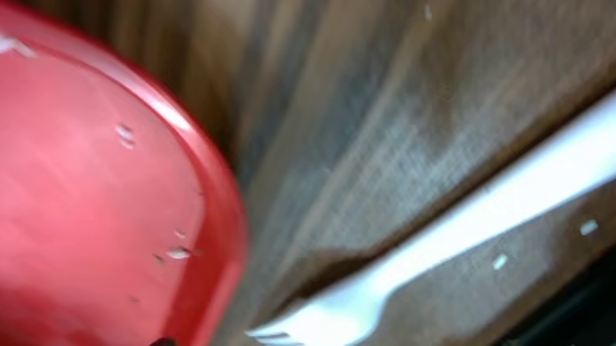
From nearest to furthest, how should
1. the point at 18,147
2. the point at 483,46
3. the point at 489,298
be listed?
the point at 483,46, the point at 18,147, the point at 489,298

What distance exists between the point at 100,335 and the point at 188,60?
0.110m

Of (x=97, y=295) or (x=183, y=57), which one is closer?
(x=183, y=57)

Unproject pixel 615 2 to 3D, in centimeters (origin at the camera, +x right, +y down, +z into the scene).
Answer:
(6.0, -3.4, 8.5)

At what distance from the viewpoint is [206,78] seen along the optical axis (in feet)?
0.337

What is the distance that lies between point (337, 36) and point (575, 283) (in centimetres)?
10.5

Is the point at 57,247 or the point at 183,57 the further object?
the point at 57,247

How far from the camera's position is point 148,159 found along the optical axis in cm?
11.4

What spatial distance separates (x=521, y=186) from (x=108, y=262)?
11.8cm

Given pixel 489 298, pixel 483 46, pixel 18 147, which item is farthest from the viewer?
pixel 489 298

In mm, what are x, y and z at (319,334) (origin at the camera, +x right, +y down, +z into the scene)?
(4, 51, 139)

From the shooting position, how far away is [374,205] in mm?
121

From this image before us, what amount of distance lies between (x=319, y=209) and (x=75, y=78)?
0.214 feet

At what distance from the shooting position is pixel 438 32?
0.302 feet

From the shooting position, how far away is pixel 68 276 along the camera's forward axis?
5.54 inches

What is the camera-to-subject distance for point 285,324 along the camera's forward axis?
0.142 meters

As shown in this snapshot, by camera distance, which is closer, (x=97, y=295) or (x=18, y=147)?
(x=18, y=147)

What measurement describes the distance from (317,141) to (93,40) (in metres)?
0.051

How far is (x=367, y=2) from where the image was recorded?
9.0 cm

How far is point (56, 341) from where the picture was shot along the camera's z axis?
16.1 cm

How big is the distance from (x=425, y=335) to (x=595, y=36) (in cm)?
10.9

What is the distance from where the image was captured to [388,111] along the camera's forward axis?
0.104m

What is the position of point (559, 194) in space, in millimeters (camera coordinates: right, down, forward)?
(61, 5, 105)
